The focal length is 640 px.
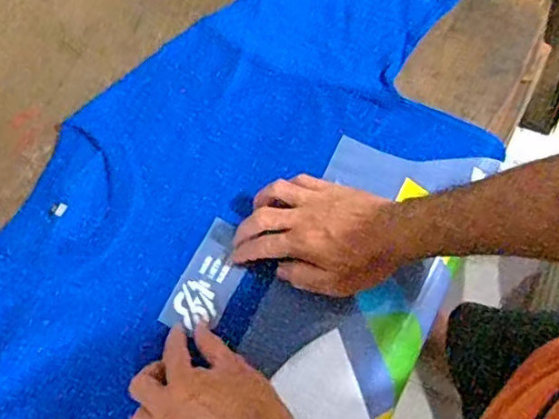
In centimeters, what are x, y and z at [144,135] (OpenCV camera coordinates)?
(-14.0, -7.7, 67.4)

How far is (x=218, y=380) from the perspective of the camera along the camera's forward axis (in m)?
0.524

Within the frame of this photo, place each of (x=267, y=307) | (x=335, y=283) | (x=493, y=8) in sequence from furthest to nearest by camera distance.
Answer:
(x=493, y=8) > (x=267, y=307) > (x=335, y=283)

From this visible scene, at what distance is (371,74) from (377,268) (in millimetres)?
232

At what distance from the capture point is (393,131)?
0.653 metres

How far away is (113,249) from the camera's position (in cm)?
64.9

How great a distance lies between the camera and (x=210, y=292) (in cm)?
62.4

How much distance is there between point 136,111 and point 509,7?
1.391ft

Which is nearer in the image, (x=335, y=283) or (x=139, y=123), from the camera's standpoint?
(x=335, y=283)

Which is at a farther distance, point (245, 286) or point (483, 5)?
point (483, 5)

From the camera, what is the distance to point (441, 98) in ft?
2.191

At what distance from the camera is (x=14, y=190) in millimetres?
666

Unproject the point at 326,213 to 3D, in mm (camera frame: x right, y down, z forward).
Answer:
(43, 3, 575)

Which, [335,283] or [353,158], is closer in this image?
[335,283]

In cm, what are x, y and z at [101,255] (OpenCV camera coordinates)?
(-17.5, 4.5, 64.6)

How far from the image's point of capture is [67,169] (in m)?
0.664

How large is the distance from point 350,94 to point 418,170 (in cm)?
10.9

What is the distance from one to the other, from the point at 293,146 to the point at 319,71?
9.0cm

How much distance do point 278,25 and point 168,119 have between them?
16.3cm

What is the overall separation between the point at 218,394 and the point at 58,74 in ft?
1.328

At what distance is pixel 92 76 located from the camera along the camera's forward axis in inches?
27.93

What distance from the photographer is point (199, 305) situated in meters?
0.620

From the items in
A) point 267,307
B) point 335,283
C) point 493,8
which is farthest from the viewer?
point 493,8
